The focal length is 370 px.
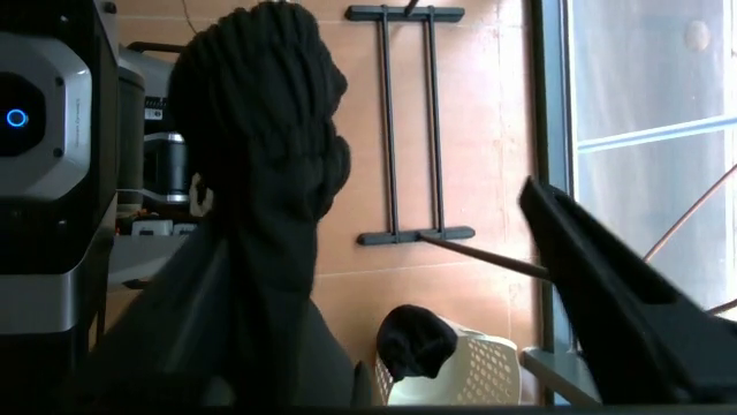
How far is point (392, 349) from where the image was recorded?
979 millimetres

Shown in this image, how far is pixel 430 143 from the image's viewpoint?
121.8cm

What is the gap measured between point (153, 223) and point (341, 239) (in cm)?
53.3

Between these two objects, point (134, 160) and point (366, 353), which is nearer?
point (134, 160)

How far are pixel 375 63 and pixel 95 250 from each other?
1.020m

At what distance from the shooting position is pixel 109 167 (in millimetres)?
363

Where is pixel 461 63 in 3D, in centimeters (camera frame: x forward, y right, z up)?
(121.5, 31.8, 47.7)

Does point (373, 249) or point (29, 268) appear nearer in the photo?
point (29, 268)

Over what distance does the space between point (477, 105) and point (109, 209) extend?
112.2cm

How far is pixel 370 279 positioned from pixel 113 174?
0.926 m

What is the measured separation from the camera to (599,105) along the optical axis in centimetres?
122.4

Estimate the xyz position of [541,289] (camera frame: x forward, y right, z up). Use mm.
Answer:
(1313, 632, -290)

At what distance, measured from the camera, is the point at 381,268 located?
1.219 metres

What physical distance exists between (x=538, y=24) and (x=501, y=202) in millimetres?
611

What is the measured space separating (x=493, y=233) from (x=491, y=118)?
1.276 ft

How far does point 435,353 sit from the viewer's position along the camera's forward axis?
95.9 cm

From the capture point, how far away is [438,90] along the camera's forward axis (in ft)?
3.970

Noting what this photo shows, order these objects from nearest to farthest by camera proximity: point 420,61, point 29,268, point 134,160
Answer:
point 29,268, point 134,160, point 420,61

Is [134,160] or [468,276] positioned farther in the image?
[468,276]

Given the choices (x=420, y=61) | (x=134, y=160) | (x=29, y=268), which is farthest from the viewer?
(x=420, y=61)

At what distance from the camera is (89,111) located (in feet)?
1.085

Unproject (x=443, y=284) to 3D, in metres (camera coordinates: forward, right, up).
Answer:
(1.259, 0.269, -0.256)

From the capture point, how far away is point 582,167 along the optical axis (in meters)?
1.264
